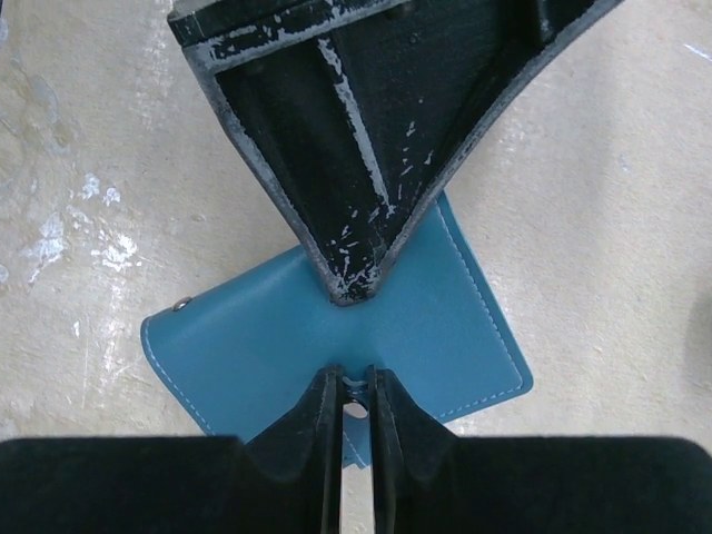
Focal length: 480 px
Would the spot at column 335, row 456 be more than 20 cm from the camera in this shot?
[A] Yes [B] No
B
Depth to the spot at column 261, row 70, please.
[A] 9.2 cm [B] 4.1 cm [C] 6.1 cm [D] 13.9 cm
A
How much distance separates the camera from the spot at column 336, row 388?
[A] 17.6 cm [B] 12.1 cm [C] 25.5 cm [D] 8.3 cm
B
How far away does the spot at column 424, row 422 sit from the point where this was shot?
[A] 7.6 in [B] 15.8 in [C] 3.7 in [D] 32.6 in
C
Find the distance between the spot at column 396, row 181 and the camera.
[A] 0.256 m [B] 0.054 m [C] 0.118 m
C
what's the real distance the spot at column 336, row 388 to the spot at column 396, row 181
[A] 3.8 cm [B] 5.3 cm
B
